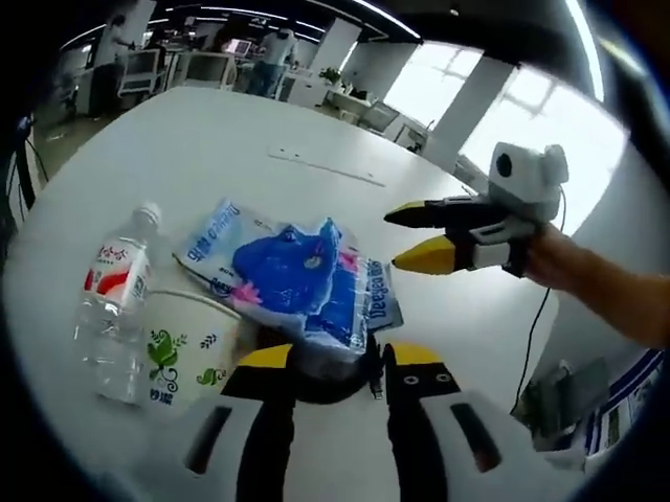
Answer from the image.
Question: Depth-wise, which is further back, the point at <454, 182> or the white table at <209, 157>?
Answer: The point at <454, 182>

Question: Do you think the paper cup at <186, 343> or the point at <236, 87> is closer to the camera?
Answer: The paper cup at <186, 343>

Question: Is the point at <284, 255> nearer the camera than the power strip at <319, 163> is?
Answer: Yes

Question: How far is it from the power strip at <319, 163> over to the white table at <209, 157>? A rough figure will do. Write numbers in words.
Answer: Twenty-four centimetres

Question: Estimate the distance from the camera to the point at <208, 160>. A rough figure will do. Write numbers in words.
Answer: Thirty-one centimetres

